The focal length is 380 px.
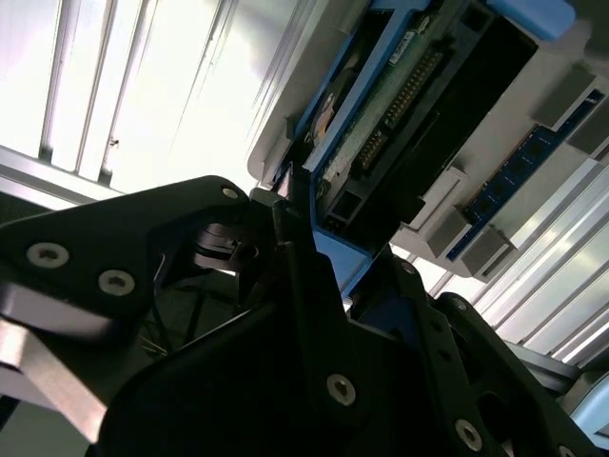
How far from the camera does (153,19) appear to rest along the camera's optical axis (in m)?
0.217

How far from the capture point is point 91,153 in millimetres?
258

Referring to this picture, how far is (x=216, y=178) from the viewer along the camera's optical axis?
0.374ft

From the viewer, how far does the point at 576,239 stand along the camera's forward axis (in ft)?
0.997

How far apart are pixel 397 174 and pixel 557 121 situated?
0.580 ft

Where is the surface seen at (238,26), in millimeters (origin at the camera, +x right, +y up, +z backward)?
(-38, 117, -220)

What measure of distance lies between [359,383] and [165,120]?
228 mm

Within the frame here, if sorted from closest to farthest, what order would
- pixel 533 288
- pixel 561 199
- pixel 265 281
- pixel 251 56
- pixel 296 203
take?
pixel 265 281, pixel 296 203, pixel 251 56, pixel 561 199, pixel 533 288

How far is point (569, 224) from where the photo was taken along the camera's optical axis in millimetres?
297

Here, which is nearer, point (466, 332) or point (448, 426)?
point (448, 426)

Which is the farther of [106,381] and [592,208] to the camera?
[592,208]

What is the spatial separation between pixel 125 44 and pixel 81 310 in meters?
0.215

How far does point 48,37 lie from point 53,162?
81 millimetres

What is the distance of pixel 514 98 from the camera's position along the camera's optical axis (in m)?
0.238

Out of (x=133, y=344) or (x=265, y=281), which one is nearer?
(x=133, y=344)

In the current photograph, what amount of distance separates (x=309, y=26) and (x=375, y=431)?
218mm

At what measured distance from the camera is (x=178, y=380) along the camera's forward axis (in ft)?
0.207

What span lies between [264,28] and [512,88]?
0.158 metres

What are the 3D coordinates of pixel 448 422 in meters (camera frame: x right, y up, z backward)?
(0.027, -0.037, -0.070)

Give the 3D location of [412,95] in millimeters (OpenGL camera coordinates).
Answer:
(31, 37, -108)

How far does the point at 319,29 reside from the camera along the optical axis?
220 millimetres

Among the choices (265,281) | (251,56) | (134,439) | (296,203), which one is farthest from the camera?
(251,56)

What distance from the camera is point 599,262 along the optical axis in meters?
0.317
